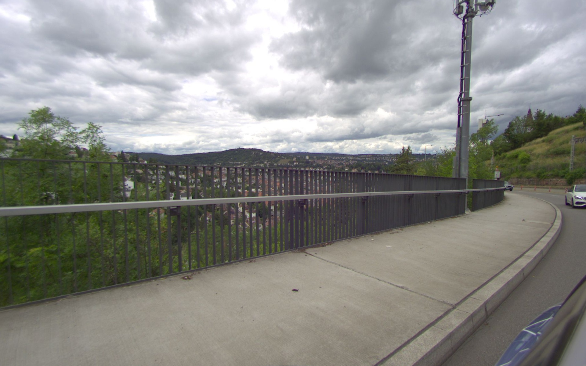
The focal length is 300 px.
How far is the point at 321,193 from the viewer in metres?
5.27

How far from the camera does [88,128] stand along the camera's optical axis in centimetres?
649

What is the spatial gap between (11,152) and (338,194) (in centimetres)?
647

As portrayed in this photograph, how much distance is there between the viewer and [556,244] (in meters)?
7.16

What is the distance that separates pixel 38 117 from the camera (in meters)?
5.99

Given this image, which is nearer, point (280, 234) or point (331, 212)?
point (331, 212)

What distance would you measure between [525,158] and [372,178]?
8200 centimetres

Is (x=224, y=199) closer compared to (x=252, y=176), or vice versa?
(x=224, y=199)

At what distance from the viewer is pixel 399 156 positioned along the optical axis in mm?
75361

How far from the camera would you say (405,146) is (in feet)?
247

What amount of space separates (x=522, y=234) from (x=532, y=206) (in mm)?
10036

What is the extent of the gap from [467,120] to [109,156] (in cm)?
1203

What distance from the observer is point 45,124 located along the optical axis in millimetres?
6642

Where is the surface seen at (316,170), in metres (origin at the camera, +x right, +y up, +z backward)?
(0.48, 0.16, -5.32)

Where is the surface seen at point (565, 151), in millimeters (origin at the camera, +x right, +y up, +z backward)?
(55958, 5436, -61331)

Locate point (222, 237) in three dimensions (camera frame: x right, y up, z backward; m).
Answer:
(-8.31, -7.03, -38.14)

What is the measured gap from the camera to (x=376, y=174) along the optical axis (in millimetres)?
6759

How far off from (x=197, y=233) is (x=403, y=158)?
50354mm

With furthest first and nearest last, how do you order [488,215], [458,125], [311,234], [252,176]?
1. [311,234]
2. [458,125]
3. [488,215]
4. [252,176]

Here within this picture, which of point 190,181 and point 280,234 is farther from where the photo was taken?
point 280,234

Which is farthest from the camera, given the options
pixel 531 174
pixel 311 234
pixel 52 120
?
pixel 531 174

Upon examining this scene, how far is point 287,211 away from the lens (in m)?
4.89

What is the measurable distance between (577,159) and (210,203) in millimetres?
69443
